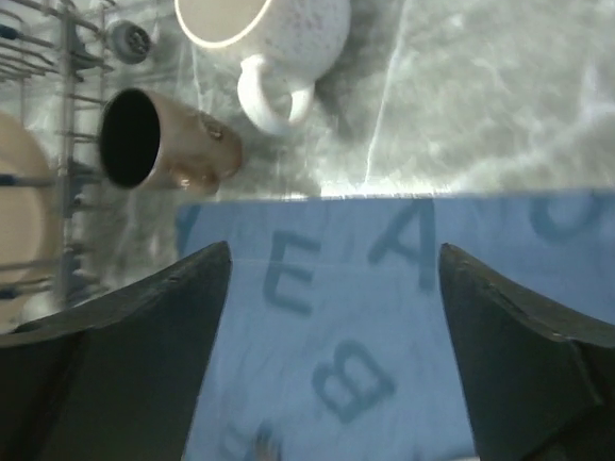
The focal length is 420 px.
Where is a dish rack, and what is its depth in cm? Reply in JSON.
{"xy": [63, 62], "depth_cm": 31.3}
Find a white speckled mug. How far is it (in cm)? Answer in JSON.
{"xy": [270, 9], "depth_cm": 21.7}
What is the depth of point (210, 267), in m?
0.132
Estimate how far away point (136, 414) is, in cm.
8.8
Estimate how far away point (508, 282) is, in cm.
10.4
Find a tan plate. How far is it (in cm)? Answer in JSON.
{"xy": [27, 221], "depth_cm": 33.7}
